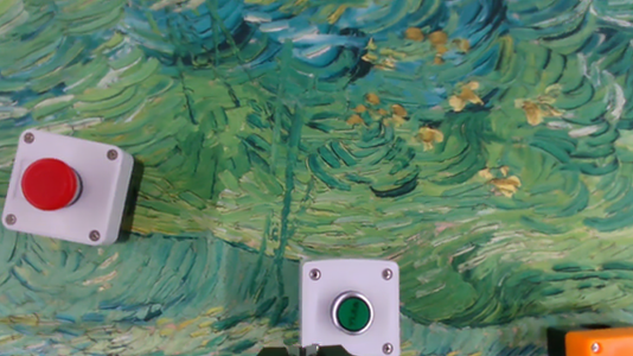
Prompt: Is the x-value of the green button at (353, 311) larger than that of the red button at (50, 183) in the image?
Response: Yes

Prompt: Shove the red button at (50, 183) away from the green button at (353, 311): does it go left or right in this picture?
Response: Left

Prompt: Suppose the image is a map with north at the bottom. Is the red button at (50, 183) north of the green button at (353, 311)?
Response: No

